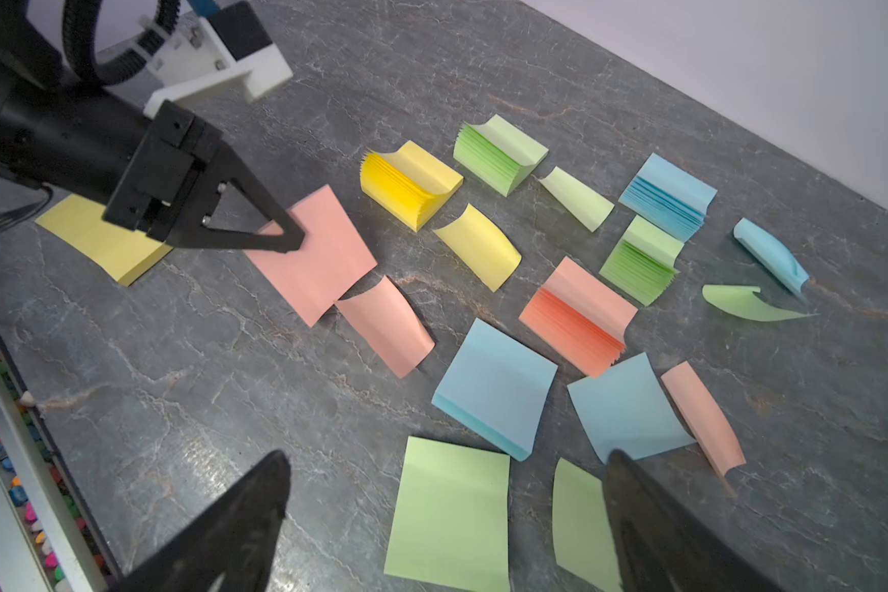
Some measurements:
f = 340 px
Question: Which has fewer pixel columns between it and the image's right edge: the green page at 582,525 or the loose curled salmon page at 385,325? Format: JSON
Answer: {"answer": "the green page"}

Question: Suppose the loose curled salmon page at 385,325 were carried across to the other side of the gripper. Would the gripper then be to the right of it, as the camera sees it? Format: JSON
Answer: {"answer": "no"}

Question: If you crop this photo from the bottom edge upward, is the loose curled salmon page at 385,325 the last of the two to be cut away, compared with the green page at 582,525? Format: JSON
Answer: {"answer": "yes"}

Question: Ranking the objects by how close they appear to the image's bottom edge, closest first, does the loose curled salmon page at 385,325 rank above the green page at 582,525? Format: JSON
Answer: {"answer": "no"}

